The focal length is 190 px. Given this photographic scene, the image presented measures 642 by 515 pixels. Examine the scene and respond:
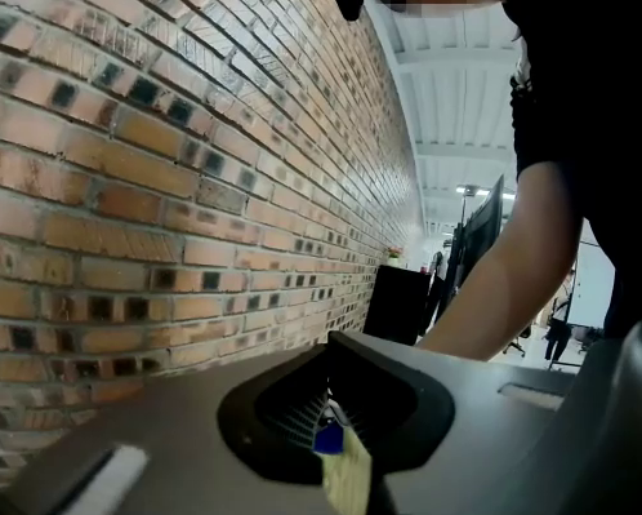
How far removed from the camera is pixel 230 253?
42.9cm

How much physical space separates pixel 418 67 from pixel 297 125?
1.685 m

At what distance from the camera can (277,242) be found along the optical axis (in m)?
0.555

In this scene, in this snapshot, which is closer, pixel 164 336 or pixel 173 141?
pixel 173 141

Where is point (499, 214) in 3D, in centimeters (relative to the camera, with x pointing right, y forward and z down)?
(99.0, 82.9, -21.7)

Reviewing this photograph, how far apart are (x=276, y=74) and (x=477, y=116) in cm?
260.2

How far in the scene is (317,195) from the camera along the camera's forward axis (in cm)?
66.7

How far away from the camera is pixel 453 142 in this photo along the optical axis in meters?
2.229

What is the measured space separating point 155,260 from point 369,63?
129.9 cm

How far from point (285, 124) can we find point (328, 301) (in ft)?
2.422

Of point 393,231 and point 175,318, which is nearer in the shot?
point 175,318

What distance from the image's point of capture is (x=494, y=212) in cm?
88.7

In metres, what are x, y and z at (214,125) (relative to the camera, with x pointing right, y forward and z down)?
(-0.218, 0.315, -0.261)

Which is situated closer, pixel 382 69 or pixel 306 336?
pixel 306 336

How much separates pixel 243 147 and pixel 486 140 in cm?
321.2

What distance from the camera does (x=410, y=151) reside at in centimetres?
193.6

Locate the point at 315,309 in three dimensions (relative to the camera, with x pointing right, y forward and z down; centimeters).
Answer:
(-2.5, 82.2, 22.0)

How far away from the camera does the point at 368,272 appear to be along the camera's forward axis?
1.370 meters

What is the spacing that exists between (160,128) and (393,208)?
1.735m

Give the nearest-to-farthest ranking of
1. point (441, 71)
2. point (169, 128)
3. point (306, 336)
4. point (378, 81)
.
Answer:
point (169, 128) < point (306, 336) < point (378, 81) < point (441, 71)

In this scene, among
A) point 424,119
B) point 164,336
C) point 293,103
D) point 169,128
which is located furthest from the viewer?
point 424,119

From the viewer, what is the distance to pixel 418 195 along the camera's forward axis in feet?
10.001

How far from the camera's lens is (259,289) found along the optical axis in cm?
53.4
